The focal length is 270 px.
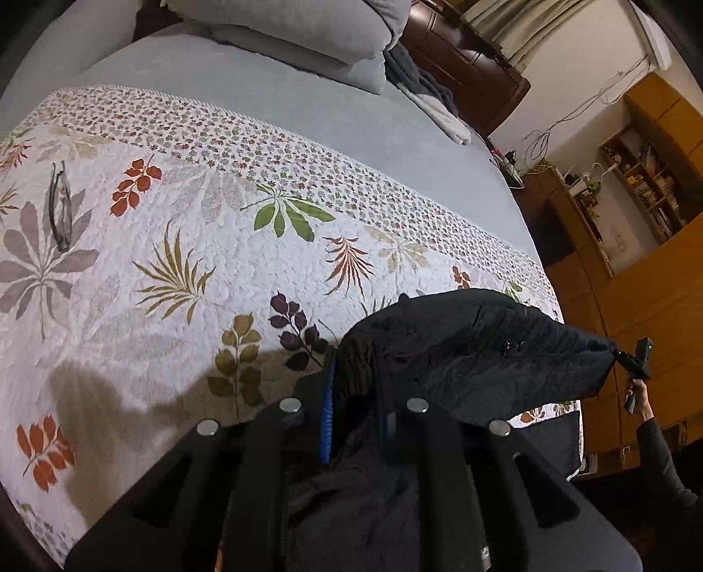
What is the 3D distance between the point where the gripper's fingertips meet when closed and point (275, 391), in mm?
148

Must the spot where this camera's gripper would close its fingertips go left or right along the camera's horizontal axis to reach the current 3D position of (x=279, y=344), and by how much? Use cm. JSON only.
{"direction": "left", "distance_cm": 7.7}

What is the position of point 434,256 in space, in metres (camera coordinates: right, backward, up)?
(0.159, -0.513, 0.064)

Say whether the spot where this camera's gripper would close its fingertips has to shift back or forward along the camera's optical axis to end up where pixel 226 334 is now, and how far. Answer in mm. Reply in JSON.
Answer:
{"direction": "forward", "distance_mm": 108}

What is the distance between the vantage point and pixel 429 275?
1.570ft

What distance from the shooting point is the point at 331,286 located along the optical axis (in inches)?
13.60

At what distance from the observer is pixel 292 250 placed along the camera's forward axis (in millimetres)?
331

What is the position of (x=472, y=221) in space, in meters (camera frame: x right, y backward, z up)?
(0.329, -0.681, 0.186)

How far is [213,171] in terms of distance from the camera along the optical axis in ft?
0.999

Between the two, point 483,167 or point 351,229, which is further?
point 483,167

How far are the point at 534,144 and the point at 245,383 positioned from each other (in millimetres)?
2486

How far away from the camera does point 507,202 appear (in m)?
1.014

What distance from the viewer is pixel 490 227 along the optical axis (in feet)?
2.421

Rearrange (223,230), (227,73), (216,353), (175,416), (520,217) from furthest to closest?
(520,217), (227,73), (223,230), (216,353), (175,416)

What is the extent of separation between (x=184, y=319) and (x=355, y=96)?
0.773m

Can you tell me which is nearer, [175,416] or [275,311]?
[175,416]

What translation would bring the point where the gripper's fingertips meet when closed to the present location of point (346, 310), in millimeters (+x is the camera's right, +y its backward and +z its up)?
(-8, -214, 7)

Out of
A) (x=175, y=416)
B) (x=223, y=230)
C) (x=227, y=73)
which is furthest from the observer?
(x=227, y=73)

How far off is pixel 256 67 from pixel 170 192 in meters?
0.503

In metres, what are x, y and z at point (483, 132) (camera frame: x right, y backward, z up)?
(0.884, -1.461, 1.066)

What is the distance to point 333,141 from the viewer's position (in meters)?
0.493

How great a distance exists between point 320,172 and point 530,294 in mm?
690

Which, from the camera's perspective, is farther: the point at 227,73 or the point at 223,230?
the point at 227,73

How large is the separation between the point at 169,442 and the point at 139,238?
20.3cm

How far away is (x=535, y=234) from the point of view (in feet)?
5.950

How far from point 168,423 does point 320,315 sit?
20.8 cm

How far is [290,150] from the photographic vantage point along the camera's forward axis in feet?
1.343
